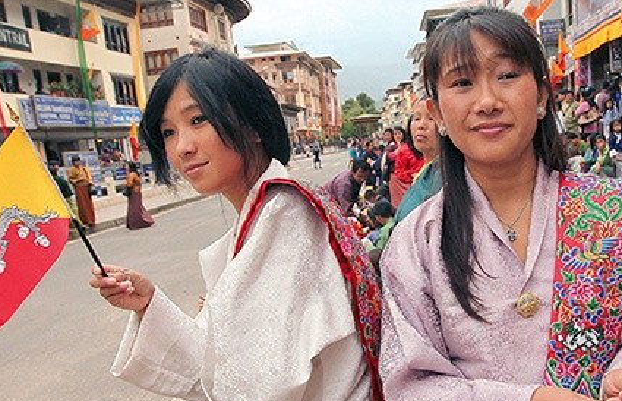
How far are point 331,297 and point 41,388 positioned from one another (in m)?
3.42

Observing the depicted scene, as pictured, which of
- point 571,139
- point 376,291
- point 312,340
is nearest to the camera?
point 312,340

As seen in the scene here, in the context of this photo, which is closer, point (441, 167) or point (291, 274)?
point (291, 274)

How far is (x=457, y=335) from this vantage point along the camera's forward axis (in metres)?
1.05

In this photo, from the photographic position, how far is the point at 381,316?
3.76 ft

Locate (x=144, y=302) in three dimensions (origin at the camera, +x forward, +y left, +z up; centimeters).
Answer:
(135, 41, -25)

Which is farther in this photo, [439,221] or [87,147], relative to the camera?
[87,147]

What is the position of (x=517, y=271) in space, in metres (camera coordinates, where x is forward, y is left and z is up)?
(1.06, -0.39, -0.14)

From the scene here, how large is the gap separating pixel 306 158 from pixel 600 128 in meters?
36.6

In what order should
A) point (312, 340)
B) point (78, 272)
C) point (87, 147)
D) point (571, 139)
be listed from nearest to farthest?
point (312, 340) < point (78, 272) < point (571, 139) < point (87, 147)

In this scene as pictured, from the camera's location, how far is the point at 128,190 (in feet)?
39.3

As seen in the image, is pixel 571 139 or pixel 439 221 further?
pixel 571 139

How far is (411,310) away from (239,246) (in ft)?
1.19

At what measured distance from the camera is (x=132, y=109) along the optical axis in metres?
26.3

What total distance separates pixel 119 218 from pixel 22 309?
833 cm

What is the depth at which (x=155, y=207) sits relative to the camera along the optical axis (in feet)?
53.0

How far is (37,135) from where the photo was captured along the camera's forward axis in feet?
67.0

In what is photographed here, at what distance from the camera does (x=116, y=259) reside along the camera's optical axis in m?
8.25

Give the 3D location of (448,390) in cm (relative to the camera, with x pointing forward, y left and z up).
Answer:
(98, -24, -33)

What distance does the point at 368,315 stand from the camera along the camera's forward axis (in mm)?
1113

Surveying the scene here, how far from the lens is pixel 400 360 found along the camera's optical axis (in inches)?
39.4

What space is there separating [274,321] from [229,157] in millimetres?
385

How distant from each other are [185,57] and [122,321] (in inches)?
171
